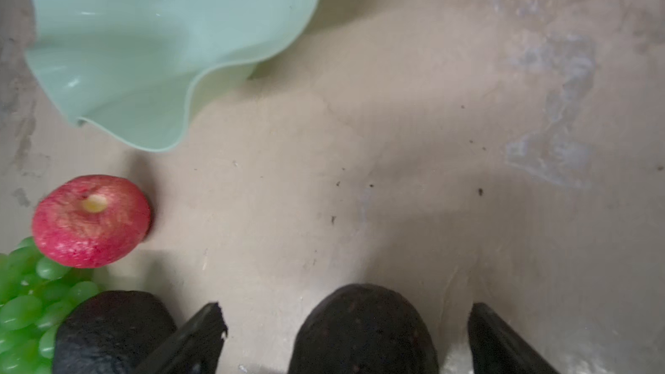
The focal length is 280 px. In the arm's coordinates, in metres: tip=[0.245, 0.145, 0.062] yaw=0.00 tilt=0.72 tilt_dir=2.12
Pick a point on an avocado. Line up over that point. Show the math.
Avocado: pixel (361, 349)
Going straight down, the gripper lands at: (384, 285)
Error right in the image ≈ 0.009 m (measured in the arm's xy plane; from this camera angle, the point appears left of the landing spot)
Error up in the image ≈ -0.004 m
Image right, in the arm's axes = (cos(yaw), sin(yaw)) = (cos(0.00), sin(0.00)) = (1.000, 0.000)
Image up, in the arm's axes = (-sin(yaw), cos(yaw)) = (0.000, 1.000)
Move = error right * image right + error up * image up = 0.009 * (1.000, 0.000) + (-0.004) * (0.000, 1.000) = (0.009, -0.004) m
New position = tip + move = (0.245, 0.145) + (0.009, -0.004) = (0.254, 0.141) m
Distance to move = sqrt(0.009^2 + (-0.004)^2) = 0.010 m
Already lined up (within 0.02 m)? 0.010 < 0.02, so yes
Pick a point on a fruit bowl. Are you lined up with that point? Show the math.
Fruit bowl: pixel (143, 22)
Going straight down, the gripper lands at: (384, 285)
Error right in the image ≈ -0.162 m
Error up in the image ≈ 0.157 m
Image right, in the arm's axes = (cos(yaw), sin(yaw)) = (cos(0.00), sin(0.00)) = (1.000, 0.000)
Image up, in the arm's axes = (-sin(yaw), cos(yaw)) = (0.000, 1.000)
Move = error right * image right + error up * image up = -0.162 * (1.000, 0.000) + 0.157 * (0.000, 1.000) = (-0.162, 0.157) m
New position = tip + move = (0.245, 0.145) + (-0.162, 0.157) = (0.083, 0.302) m
Distance to move = sqrt((-0.162)^2 + 0.157^2) = 0.226 m
Lined up (within 0.02 m)? 0.226 >= 0.02, so no
